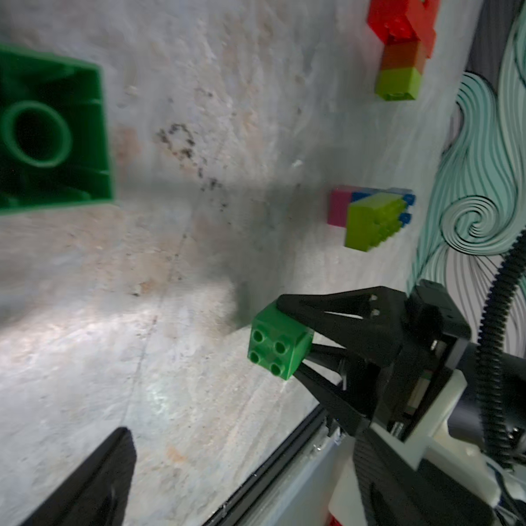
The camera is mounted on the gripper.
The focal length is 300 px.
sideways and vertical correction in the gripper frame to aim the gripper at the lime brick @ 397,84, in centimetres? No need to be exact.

14 centimetres right, 11 centimetres up

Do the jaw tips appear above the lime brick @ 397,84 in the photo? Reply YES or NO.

NO

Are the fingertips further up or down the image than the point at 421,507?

up

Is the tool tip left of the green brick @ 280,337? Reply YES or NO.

YES

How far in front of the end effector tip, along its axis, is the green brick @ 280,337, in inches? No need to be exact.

4 inches

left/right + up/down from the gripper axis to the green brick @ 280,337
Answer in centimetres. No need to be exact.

2 centimetres right, 4 centimetres down

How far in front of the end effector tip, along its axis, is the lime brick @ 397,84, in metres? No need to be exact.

0.26 metres

